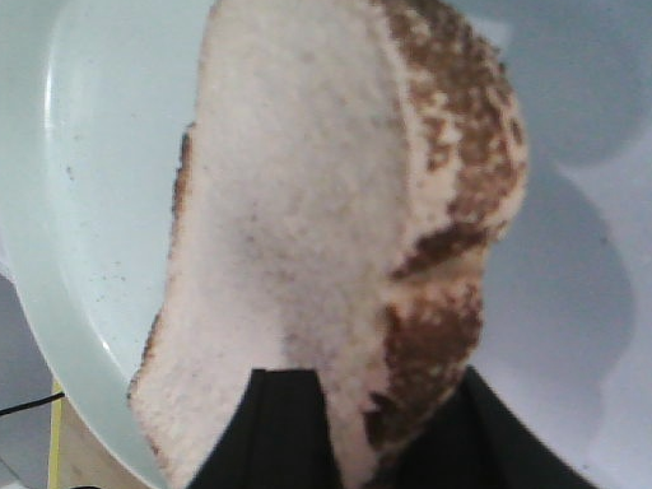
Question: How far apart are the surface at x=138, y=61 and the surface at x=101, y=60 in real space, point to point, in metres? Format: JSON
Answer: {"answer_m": 0.020}

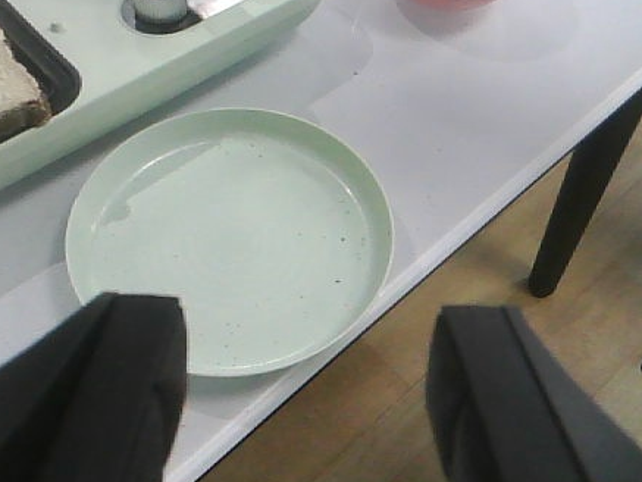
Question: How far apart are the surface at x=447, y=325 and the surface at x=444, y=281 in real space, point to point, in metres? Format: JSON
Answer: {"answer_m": 1.262}

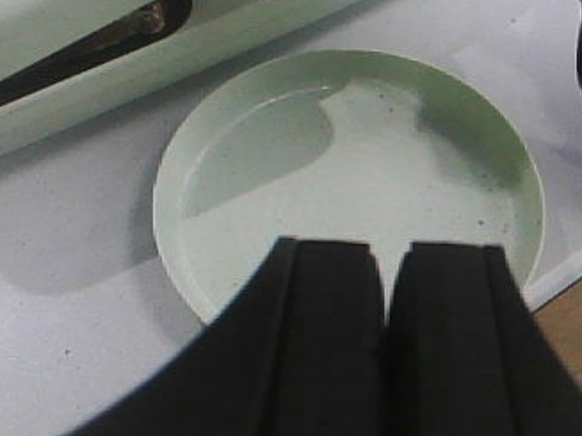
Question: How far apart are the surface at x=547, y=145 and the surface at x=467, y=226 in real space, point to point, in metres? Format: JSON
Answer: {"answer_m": 0.075}

